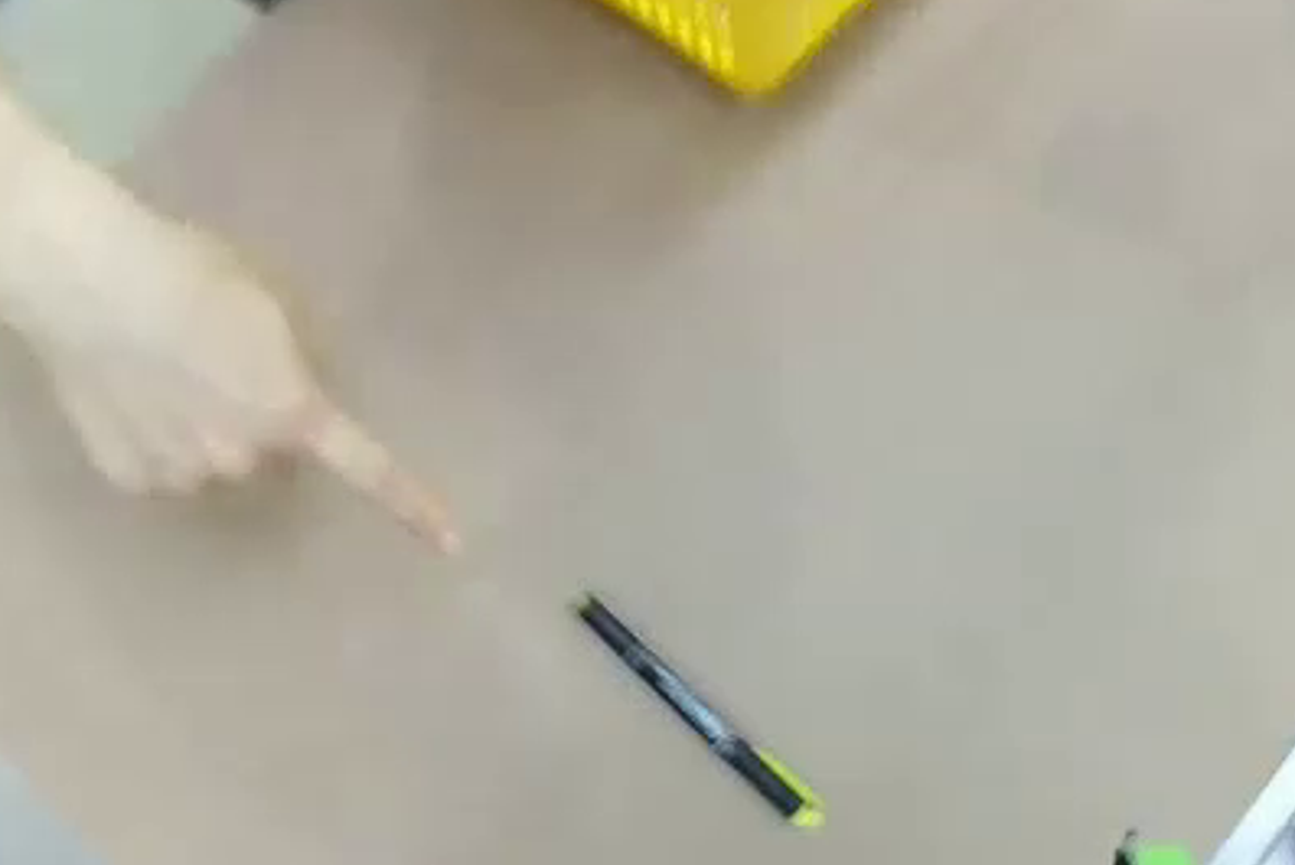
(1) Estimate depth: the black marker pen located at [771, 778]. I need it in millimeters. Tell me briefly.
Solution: The camera is separated from the black marker pen located at [771, 778] by 470 mm.
